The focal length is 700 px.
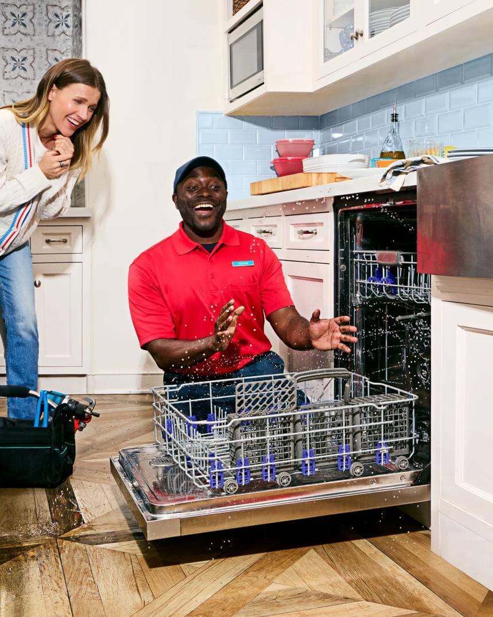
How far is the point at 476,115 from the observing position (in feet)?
8.31

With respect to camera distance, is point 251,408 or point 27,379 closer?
point 251,408

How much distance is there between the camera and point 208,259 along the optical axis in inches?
95.7

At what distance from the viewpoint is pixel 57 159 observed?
270 centimetres

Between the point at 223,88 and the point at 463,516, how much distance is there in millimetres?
2860

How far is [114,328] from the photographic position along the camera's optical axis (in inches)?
149

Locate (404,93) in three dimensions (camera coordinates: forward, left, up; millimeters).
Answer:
(2990, -673, 913)

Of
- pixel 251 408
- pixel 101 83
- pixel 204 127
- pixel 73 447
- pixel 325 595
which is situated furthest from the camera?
pixel 204 127

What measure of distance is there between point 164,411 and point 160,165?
2181mm

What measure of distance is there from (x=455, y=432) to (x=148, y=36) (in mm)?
2890

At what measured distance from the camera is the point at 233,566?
1691 millimetres

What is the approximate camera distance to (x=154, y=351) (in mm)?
2236

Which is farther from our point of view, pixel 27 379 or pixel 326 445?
pixel 27 379

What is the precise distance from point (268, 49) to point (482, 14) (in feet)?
4.75

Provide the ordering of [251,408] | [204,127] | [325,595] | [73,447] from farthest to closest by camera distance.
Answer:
[204,127] > [73,447] > [251,408] > [325,595]

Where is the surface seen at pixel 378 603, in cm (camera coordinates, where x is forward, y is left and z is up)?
(150, -28, -63)

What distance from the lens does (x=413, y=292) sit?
1.89 m

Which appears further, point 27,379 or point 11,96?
point 11,96

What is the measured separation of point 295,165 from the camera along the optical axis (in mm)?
3377

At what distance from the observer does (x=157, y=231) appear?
12.4 ft

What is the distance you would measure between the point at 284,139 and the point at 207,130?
1.87 ft

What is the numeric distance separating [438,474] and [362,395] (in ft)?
1.62

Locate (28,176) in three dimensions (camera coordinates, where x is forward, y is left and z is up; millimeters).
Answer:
(2643, 816, 494)
